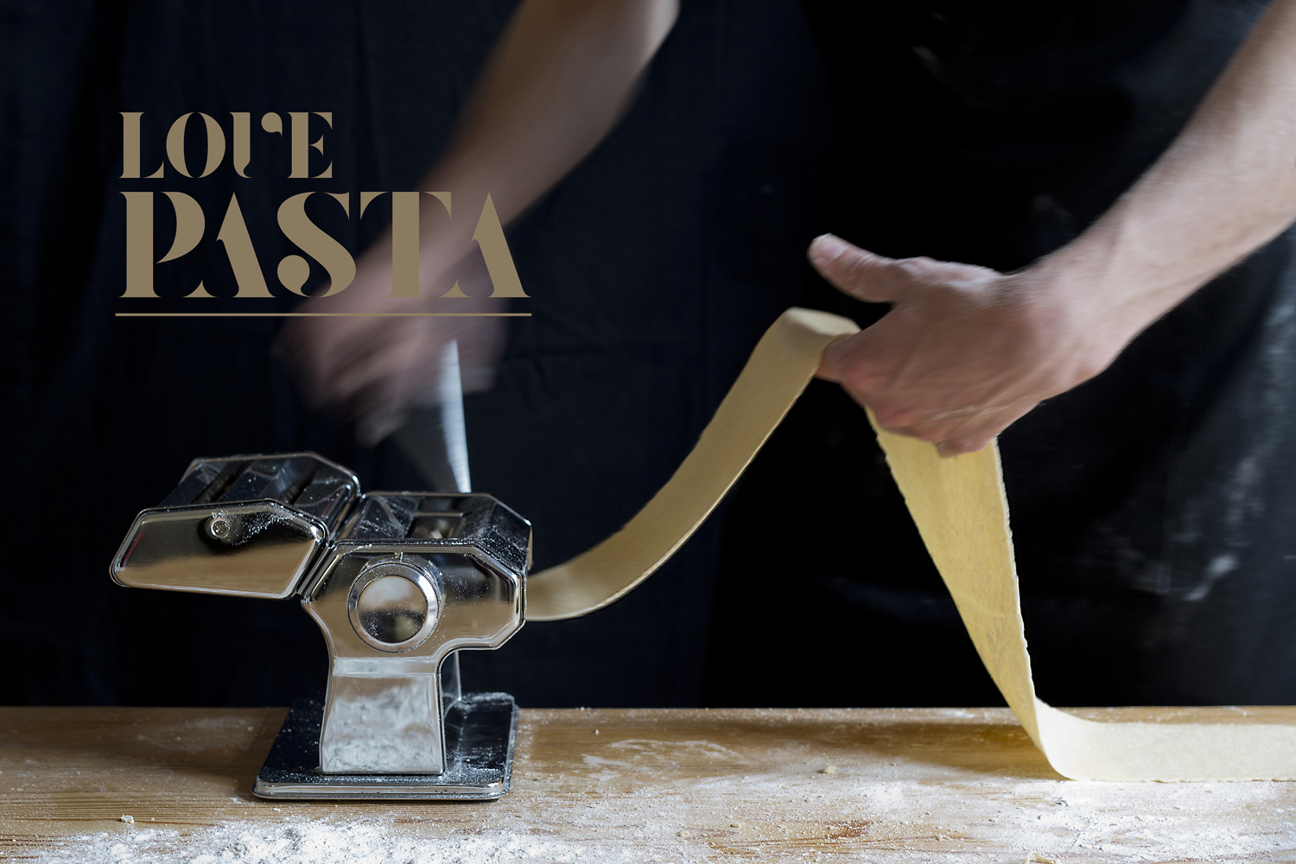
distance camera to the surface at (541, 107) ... 0.831 m.
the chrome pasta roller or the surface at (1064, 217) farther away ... The surface at (1064, 217).
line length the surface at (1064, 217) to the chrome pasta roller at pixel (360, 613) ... 0.449 m.
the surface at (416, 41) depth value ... 0.861 m.
